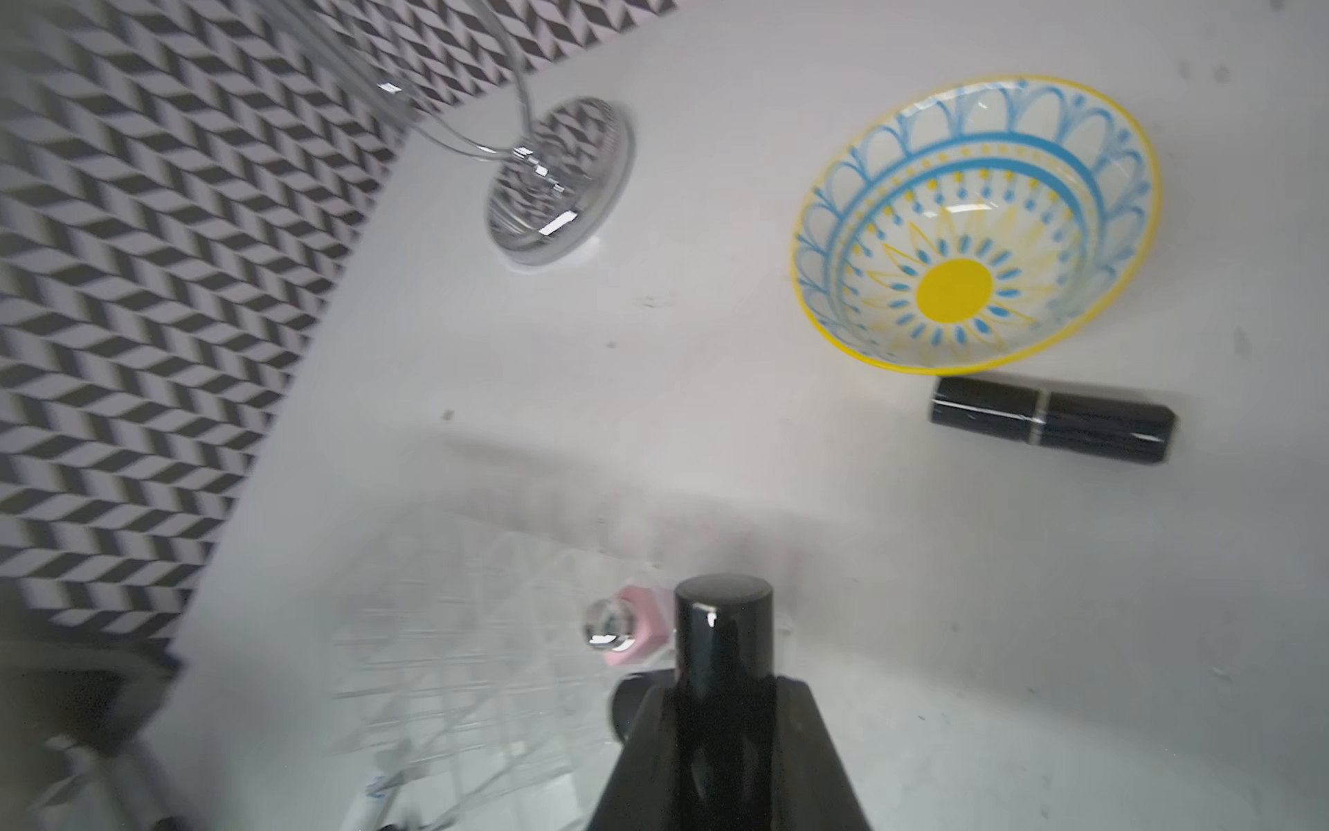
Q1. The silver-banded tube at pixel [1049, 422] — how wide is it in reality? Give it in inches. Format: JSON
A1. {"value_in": 0.8}

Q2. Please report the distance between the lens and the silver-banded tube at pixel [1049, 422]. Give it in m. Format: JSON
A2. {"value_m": 0.163}

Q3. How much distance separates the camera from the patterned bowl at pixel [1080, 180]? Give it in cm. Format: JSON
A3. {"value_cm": 17.0}

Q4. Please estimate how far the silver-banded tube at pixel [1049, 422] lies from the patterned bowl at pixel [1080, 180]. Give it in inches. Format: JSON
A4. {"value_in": 3.3}

